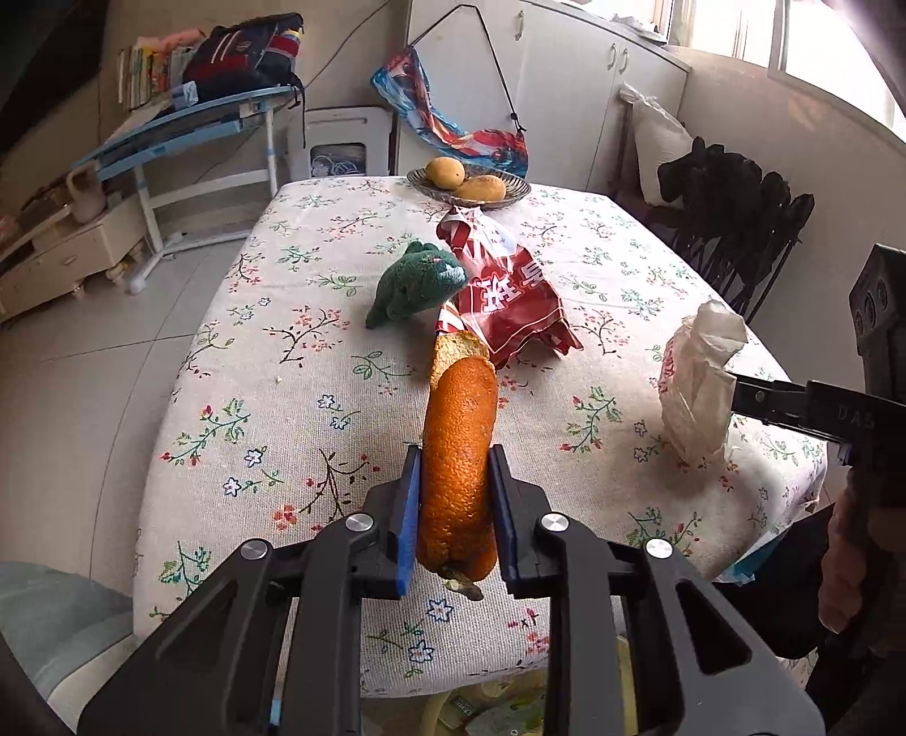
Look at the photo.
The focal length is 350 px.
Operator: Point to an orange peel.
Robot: <459, 453>
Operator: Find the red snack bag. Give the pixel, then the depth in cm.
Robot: <504, 295>, 22 centimeters
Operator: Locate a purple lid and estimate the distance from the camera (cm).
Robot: I can't answer that: there isn't a purple lid in the photo.
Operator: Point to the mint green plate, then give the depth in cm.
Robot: There isn't a mint green plate in this view.
